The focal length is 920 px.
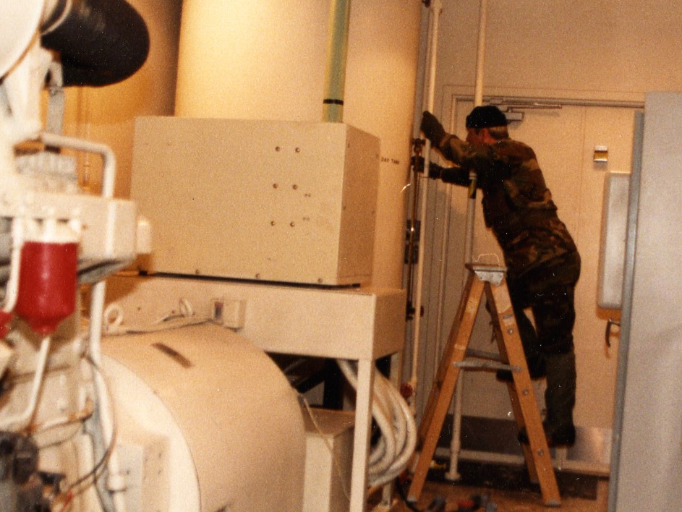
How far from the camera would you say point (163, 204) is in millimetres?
2689

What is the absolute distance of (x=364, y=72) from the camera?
4.03m

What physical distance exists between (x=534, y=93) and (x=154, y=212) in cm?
274

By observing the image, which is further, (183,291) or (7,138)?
(183,291)

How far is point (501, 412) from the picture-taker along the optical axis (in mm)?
4868

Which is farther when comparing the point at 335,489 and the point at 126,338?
the point at 335,489

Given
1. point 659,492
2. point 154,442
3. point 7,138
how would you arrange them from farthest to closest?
1. point 659,492
2. point 154,442
3. point 7,138

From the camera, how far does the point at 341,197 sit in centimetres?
255

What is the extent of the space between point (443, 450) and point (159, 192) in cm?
264

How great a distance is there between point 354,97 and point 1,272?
2.78 meters

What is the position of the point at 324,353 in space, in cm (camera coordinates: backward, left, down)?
(-253, 5, 27)

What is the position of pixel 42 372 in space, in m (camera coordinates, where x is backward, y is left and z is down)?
(-1.46, 0.47, 0.19)

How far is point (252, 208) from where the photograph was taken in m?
2.61

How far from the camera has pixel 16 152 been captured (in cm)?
164

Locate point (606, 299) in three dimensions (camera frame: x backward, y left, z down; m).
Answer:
(-3.30, -0.96, 0.16)

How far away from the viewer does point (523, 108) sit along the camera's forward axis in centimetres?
486

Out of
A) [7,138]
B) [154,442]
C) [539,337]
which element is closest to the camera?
[7,138]

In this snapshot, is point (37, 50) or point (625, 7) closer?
point (37, 50)

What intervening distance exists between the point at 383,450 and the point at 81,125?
5.48 feet

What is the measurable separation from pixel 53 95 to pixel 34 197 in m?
0.33

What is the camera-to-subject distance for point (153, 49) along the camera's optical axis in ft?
14.1

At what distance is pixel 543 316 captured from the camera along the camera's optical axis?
4280 millimetres

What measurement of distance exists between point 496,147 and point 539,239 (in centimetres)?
48
